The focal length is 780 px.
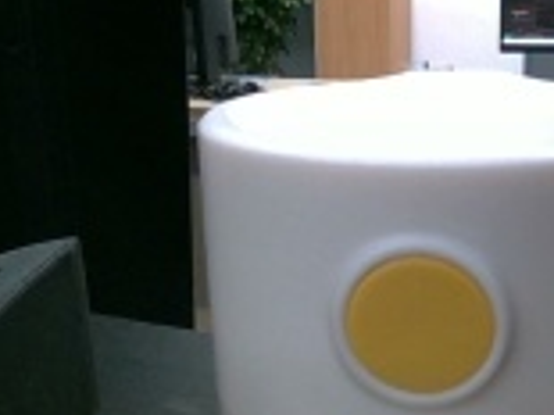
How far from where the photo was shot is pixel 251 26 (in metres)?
4.296

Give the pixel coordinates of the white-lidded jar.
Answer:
[448, 377]

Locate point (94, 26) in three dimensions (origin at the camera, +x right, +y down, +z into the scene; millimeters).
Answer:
(-316, -321, 1449)

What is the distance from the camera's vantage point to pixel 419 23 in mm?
4054

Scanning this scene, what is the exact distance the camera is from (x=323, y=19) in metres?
4.306

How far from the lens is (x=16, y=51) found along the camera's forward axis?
1.461 meters

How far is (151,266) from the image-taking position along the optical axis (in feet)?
5.037

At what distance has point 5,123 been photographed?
1583mm

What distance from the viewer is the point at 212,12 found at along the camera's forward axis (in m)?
2.188

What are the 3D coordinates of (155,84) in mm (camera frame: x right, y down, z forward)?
(-213, -224, 1465)

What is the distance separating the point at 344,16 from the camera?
4226 millimetres
